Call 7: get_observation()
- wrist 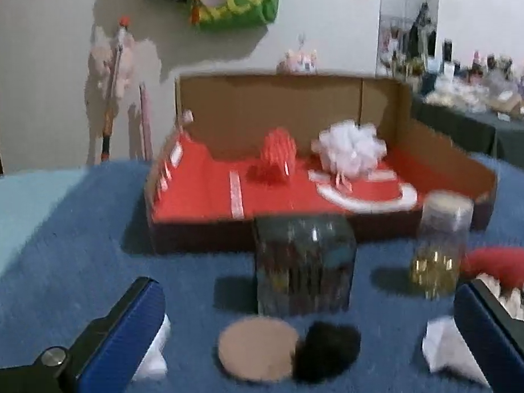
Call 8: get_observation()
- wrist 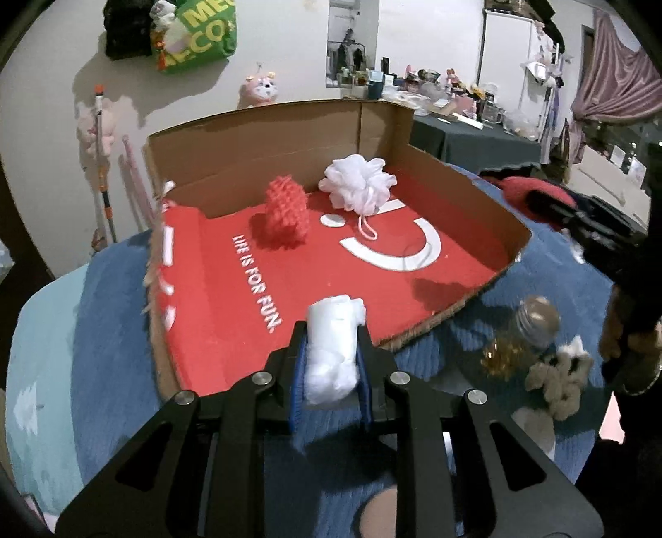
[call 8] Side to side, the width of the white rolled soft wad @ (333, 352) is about 0.8 inches.
